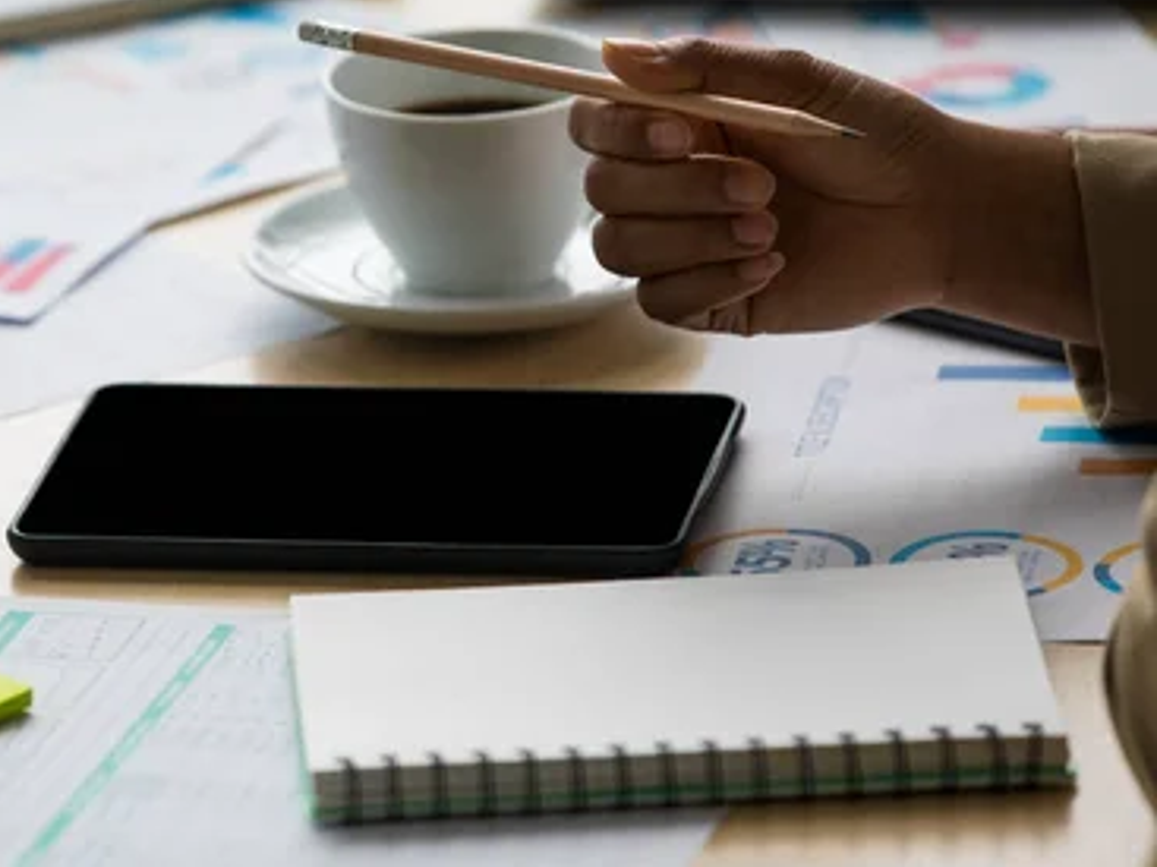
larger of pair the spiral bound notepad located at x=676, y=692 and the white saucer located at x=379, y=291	The spiral bound notepad.
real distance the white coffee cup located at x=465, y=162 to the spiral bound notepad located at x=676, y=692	1 ft.
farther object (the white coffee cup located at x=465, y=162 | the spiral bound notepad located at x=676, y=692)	The white coffee cup.
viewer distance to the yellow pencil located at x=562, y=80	4 ft.
